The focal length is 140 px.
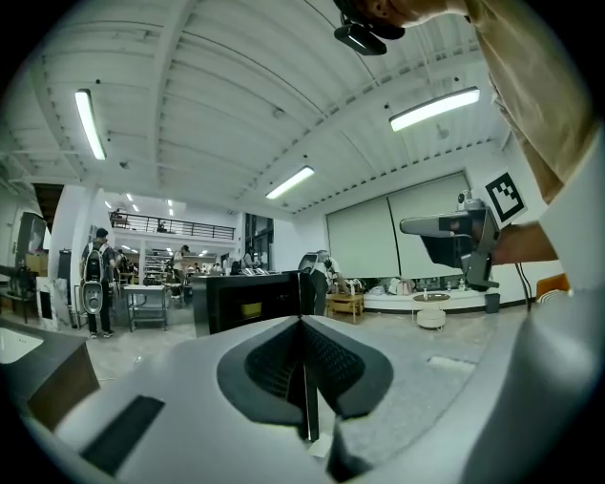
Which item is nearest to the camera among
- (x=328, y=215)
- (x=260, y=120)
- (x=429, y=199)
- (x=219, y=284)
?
(x=219, y=284)

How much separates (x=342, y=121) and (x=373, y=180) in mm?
1966

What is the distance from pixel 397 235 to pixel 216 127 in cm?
374.4

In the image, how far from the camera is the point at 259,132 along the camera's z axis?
166.9cm

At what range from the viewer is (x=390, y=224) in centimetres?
292.2

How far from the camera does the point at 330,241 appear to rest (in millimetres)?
3956

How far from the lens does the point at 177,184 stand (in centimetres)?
235.2

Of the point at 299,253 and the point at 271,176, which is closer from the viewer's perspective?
the point at 271,176

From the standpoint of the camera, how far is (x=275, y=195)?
2761 mm

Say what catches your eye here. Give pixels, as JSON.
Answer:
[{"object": "white round stool", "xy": [431, 319]}]

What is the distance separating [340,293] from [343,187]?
8.026 ft

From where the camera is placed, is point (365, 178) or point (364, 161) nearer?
point (364, 161)

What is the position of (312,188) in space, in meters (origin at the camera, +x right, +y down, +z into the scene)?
(0.235, -1.253, 3.251)

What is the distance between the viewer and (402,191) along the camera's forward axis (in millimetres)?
2764

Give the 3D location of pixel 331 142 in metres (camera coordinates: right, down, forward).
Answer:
(0.450, -1.532, 1.946)

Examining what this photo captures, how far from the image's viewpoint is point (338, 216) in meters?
3.84

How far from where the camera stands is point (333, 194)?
11.807ft

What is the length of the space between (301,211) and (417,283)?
3645mm
